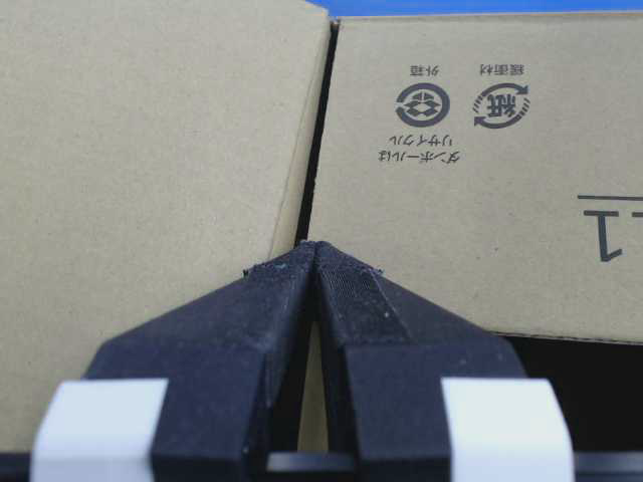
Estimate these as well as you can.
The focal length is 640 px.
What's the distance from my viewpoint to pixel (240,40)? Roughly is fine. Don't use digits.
Seventeen centimetres.
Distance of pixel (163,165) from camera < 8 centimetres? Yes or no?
No.
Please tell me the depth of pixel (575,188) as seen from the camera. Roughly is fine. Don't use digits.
Sixteen centimetres.
